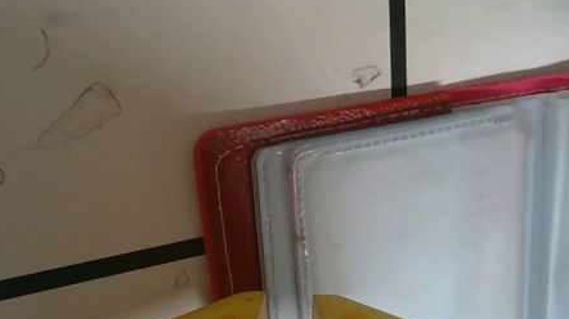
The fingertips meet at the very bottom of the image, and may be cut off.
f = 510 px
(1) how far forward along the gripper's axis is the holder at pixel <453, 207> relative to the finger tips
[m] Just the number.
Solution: 0.026
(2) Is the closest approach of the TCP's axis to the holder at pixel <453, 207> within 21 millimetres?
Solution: no
